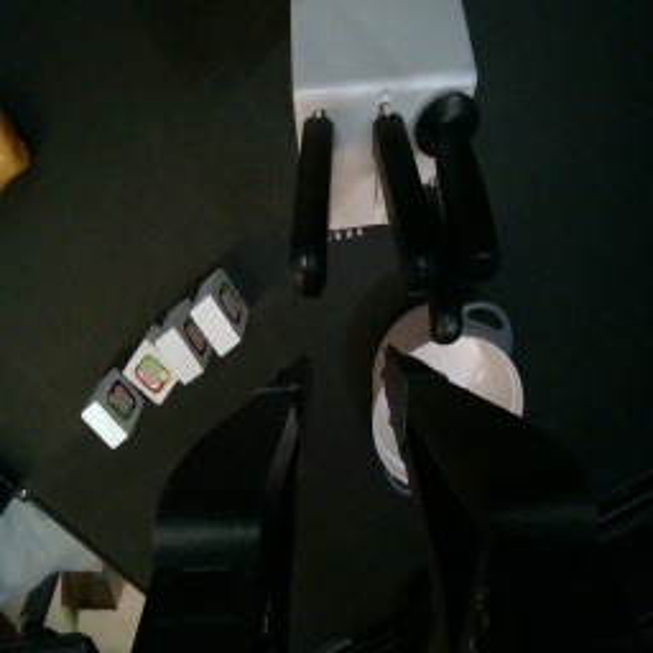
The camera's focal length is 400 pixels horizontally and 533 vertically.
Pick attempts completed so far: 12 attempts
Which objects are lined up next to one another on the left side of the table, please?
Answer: Four small white blocks
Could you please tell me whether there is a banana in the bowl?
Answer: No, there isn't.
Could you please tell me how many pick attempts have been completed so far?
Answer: 12 attempts
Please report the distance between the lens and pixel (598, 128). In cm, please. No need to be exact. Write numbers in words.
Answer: Twenty-eight centimetres
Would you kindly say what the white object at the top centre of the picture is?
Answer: A knife block
